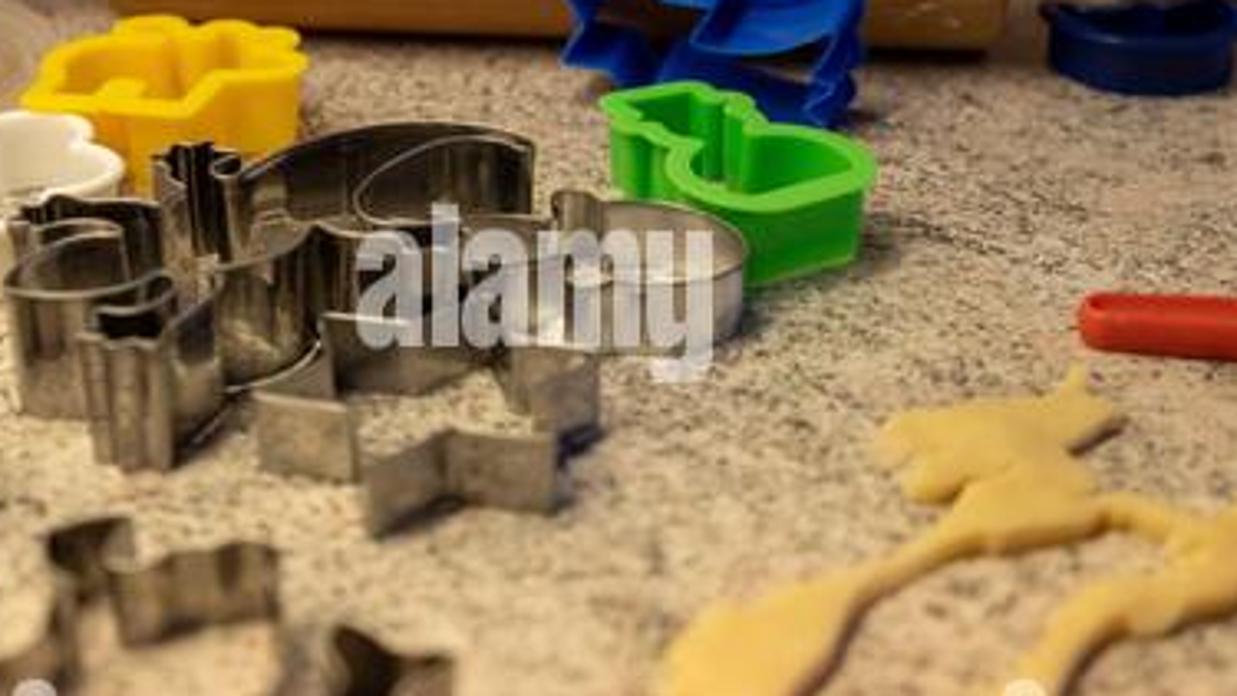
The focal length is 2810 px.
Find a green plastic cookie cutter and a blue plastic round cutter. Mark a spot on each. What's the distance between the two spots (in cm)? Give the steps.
Green plastic cookie cutter: pixel (743, 173), depth ~ 64.4 cm
Blue plastic round cutter: pixel (1149, 44), depth ~ 71.1 cm
Gap across the image ~ 11.4 cm
Depth gap = 71.1 - 64.4 = 6.7 cm
Total distance = sqrt(gap across the image**2 + depth gap**2) = sqrt(11.4**2 + 6.7**2) = 13.2 cm
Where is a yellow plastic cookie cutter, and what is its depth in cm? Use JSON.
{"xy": [176, 87], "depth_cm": 68.6}
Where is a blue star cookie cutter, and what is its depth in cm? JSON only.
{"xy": [714, 21], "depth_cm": 69.1}
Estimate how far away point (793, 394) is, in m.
0.574
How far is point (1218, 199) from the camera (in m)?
0.656
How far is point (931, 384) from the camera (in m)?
0.577
